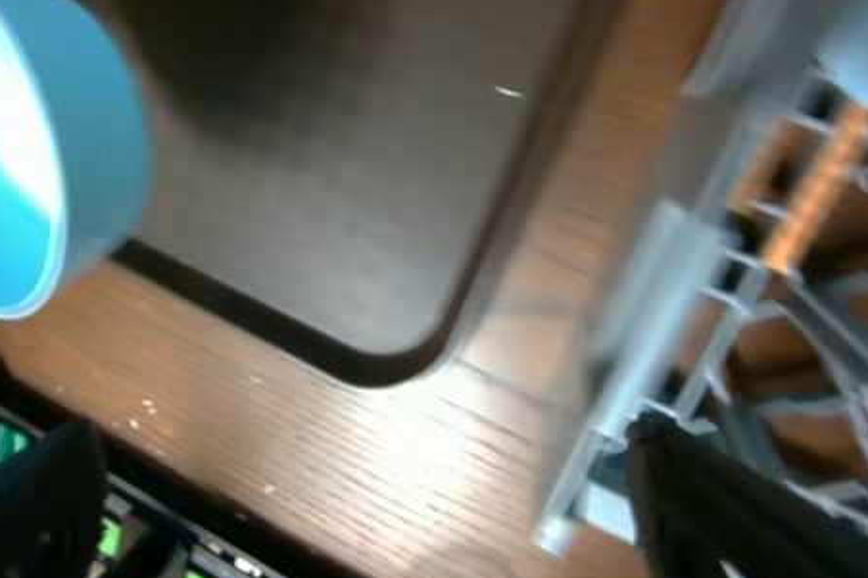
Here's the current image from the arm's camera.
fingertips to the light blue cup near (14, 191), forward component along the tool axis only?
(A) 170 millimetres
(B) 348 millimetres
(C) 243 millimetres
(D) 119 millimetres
A
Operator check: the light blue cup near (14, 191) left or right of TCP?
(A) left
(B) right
A
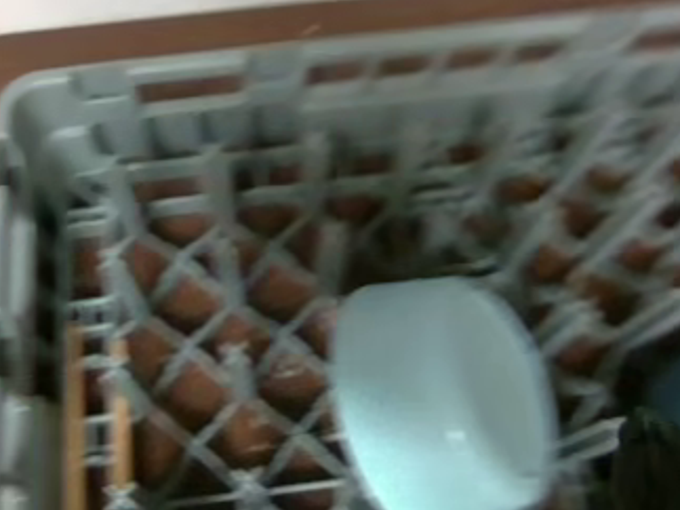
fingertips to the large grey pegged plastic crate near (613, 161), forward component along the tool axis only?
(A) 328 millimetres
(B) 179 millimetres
A
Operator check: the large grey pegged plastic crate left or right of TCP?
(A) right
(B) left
A
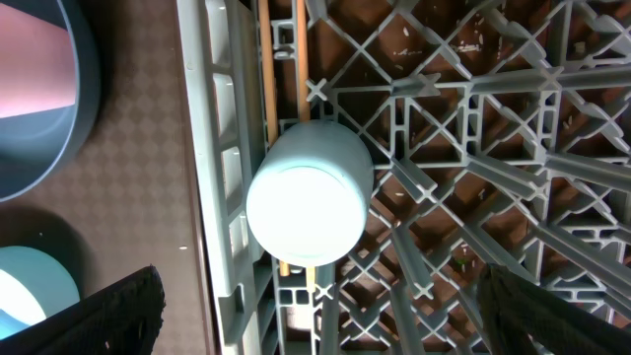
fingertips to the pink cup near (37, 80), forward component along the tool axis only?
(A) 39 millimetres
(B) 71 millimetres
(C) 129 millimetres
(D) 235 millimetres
C
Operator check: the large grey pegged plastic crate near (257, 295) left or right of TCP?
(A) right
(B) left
B
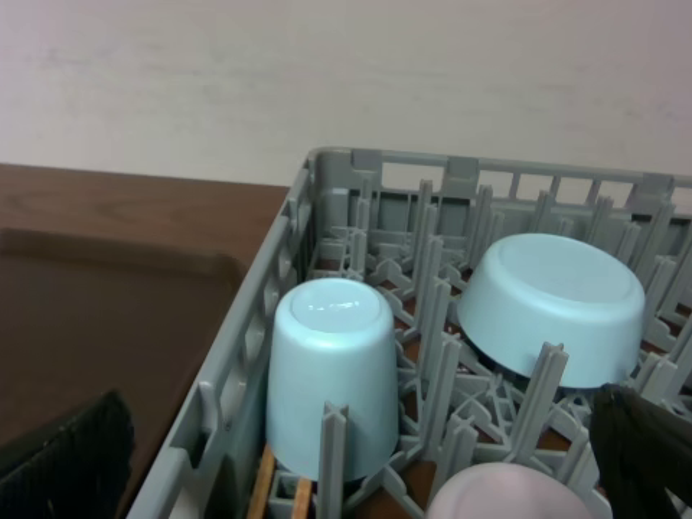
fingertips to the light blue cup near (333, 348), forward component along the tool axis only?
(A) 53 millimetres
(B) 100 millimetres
B
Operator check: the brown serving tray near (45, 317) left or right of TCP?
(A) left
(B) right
A
